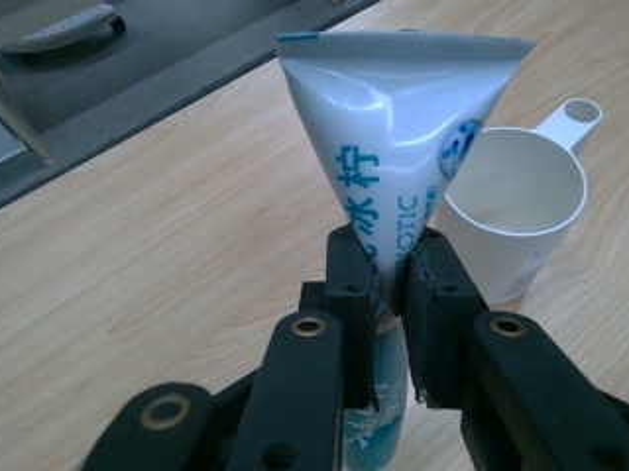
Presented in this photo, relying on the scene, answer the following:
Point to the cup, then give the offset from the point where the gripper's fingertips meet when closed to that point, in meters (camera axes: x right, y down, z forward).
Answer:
(517, 210), offset (0.120, -0.024, 0.165)

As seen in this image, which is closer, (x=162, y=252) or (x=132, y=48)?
(x=162, y=252)

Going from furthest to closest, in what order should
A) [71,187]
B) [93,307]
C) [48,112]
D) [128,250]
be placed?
[48,112] → [71,187] → [128,250] → [93,307]

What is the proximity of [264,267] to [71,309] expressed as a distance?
5.84 inches

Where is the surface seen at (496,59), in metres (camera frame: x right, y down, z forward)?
(0.033, -0.032, 0.076)

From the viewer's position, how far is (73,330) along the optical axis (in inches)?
12.61

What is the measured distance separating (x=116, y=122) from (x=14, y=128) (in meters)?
0.272

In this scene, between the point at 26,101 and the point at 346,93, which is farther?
the point at 26,101

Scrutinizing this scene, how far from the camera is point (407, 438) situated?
0.247m

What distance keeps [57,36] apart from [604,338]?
73.27 inches

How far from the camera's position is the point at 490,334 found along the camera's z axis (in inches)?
2.66

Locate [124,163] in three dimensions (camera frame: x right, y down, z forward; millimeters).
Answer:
(-177, -67, 411)

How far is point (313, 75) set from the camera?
78mm

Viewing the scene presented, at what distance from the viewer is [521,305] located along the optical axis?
0.280m

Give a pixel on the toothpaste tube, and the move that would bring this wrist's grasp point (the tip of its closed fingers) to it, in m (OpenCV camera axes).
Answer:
[386, 156], offset (-0.003, -0.022, -0.033)

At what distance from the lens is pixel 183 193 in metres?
0.380

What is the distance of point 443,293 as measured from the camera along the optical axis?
75mm

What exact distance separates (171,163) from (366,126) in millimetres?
357

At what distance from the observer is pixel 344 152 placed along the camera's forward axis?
0.081 meters
